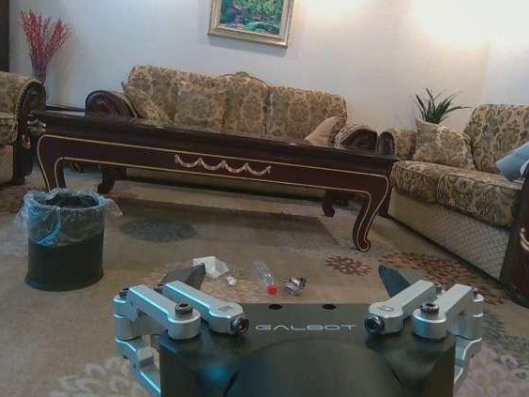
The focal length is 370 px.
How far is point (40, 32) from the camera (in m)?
3.255
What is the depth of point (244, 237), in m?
1.885
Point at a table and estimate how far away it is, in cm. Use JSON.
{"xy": [215, 157], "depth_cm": 173.6}
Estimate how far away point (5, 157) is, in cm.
209.4
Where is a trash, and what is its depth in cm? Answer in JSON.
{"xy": [264, 276], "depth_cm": 132.0}
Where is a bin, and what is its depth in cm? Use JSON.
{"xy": [65, 237], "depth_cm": 109.3}
